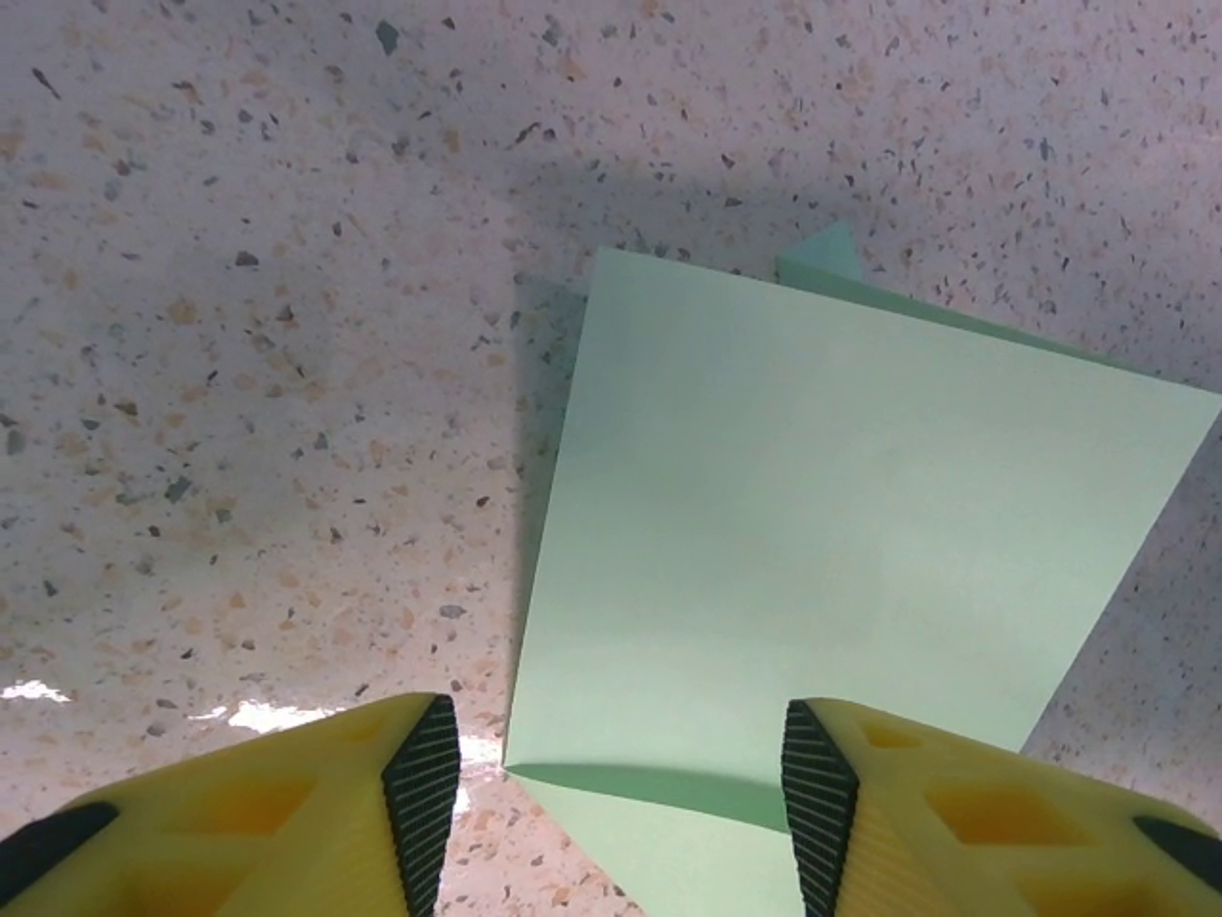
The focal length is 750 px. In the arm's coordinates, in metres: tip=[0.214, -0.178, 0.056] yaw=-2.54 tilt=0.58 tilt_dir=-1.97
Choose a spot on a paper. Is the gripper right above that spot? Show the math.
Paper: at (821, 497)
Where the gripper would land: (495, 608)
Offset right in the picture: about 0.044 m
Offset up in the picture: about 0.023 m
Picture right, in the arm's axes = (cos(yaw), sin(yaw)) = (cos(-2.54), sin(-2.54)) = (-0.824, -0.566)
Picture up, in the arm's axes = (-sin(yaw), cos(yaw)) = (0.566, -0.824)
Move = offset right * picture right + offset up * picture up = 0.044 * (-0.824, -0.566) + 0.023 * (0.566, -0.824) = (-0.023, -0.044) m
New position = tip + move = (0.214, -0.178) + (-0.023, -0.044) = (0.191, -0.222) m
Distance to move = sqrt((-0.023)^2 + (-0.044)^2) = 0.050 m
Lined up (within 0.02 m)? 0.050 >= 0.02, so no
